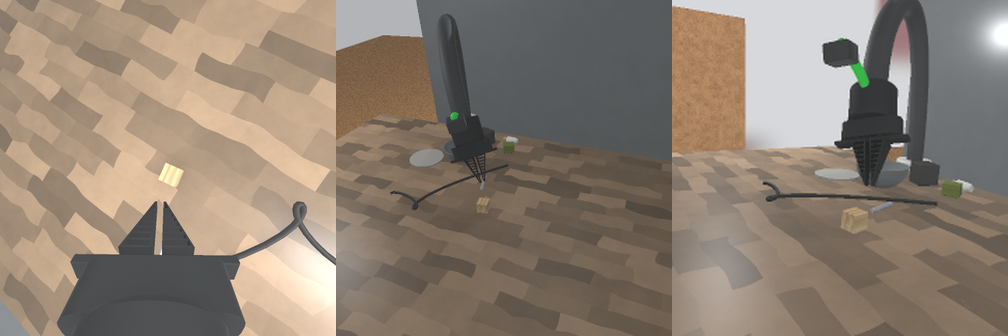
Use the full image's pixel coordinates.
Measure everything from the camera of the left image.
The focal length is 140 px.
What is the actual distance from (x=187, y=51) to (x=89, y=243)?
1.098 ft

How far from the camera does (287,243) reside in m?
0.175

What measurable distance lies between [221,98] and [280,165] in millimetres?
119

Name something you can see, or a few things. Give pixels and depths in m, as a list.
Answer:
- block (171, 174): 0.183 m

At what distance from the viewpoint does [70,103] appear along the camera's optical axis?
0.815 ft

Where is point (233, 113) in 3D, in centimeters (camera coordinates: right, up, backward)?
(9.1, 7.6, -19.6)

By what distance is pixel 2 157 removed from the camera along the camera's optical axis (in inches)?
10.60

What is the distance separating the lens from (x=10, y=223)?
0.256 m

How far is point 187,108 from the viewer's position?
20.9 cm

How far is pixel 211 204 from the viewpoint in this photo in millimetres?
194

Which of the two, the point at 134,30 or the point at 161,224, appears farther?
the point at 134,30

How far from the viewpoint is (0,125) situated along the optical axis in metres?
0.275

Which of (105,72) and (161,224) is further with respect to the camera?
(105,72)

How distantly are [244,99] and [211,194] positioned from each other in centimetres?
13.8

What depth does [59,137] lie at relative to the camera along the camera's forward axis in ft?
0.813

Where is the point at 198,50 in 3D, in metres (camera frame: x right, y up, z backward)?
(0.045, 0.176, -0.212)

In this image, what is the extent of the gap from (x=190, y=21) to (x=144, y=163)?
0.755 ft
